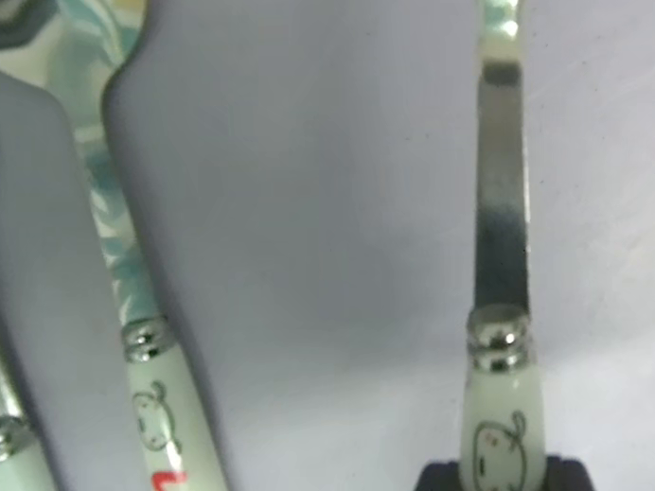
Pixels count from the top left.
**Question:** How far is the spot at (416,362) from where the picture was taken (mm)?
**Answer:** 140 millimetres.

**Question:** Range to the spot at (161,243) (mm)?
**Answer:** 141 millimetres.

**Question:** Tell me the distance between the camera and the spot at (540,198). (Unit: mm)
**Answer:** 124 millimetres.

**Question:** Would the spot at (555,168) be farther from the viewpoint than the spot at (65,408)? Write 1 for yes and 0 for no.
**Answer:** 0

